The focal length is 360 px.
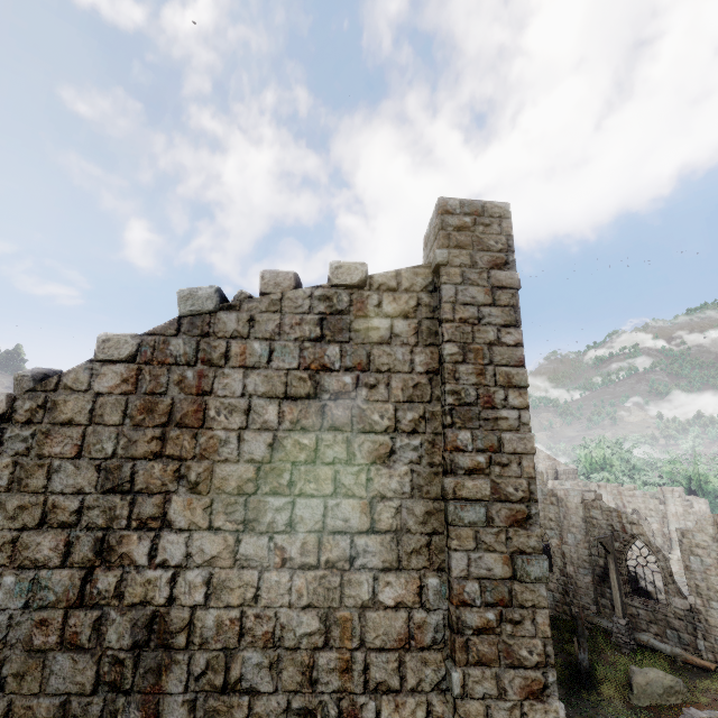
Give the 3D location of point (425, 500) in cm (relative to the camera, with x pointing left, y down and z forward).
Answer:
(-99, 211, 533)

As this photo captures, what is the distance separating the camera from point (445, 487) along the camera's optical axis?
16.8 ft

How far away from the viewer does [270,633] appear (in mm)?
4793

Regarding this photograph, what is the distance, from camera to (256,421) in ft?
18.0

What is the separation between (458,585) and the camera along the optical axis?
15.8ft

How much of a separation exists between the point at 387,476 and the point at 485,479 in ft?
4.61

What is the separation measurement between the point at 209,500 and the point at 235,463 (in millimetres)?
606

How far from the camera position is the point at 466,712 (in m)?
4.43

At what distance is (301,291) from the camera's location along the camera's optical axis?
6.05 metres

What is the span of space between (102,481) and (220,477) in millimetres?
1648

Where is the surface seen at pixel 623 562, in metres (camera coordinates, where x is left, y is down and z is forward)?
(-13.63, 10.50, 18.52)

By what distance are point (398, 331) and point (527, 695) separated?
5109 mm

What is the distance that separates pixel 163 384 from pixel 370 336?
3.33 meters

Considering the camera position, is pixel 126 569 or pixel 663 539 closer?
pixel 126 569

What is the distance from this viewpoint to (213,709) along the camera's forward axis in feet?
14.9

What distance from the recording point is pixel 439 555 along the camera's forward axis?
16.9 feet

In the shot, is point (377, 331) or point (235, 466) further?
point (377, 331)

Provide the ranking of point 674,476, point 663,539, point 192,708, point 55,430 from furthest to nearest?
point 674,476 > point 663,539 > point 55,430 > point 192,708

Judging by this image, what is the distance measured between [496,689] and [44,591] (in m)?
6.00

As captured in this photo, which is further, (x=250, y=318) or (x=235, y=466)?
(x=250, y=318)

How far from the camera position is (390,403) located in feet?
18.6

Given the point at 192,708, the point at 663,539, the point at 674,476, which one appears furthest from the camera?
the point at 674,476

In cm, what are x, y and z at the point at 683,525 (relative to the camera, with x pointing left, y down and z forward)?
(-2443, 1253, 2700)
